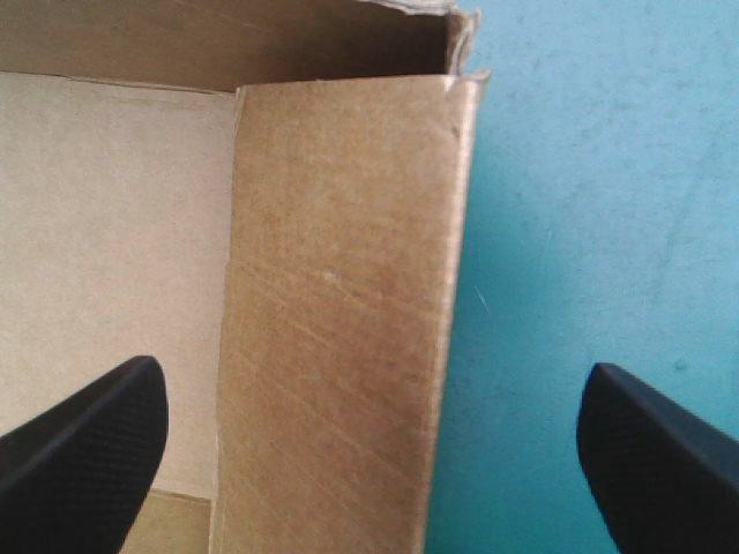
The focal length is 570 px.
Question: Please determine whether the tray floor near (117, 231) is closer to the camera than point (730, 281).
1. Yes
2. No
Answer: 2

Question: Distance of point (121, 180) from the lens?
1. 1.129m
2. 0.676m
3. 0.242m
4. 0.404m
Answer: 3

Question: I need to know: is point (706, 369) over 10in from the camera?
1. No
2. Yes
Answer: 1

